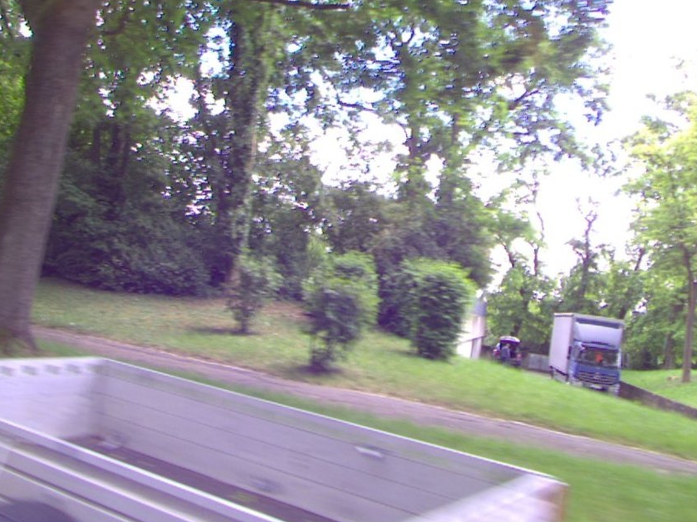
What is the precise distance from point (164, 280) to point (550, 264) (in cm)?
4532

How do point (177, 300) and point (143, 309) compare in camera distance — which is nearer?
point (143, 309)

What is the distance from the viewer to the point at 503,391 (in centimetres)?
1246

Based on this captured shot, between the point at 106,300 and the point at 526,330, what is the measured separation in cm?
4474

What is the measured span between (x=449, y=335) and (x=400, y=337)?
3380 millimetres

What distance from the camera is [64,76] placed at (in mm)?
8684

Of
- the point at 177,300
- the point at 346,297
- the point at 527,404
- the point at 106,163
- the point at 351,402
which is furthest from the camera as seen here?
the point at 106,163

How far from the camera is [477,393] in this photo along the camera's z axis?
12.0 m

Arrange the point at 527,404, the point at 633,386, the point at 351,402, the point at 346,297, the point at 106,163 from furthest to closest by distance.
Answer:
1. the point at 633,386
2. the point at 106,163
3. the point at 346,297
4. the point at 527,404
5. the point at 351,402

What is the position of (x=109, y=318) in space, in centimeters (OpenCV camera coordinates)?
(-475, 110, 1643)

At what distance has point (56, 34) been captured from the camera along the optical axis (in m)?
8.68

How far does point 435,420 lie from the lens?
965 cm

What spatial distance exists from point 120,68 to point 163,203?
11.8 m

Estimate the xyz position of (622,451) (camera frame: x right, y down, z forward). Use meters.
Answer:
(3.06, 2.05, 9.01)

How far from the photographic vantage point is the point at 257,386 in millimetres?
10828

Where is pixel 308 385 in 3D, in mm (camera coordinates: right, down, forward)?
(-555, 1712, 11671)

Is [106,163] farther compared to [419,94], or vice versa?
[106,163]

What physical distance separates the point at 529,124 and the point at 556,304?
32.8m

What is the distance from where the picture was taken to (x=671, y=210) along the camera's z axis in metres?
39.6

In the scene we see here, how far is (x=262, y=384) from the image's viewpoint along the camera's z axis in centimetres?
1096

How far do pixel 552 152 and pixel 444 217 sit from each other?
5.93 meters

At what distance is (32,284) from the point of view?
8591mm

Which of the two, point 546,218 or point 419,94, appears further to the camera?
point 546,218
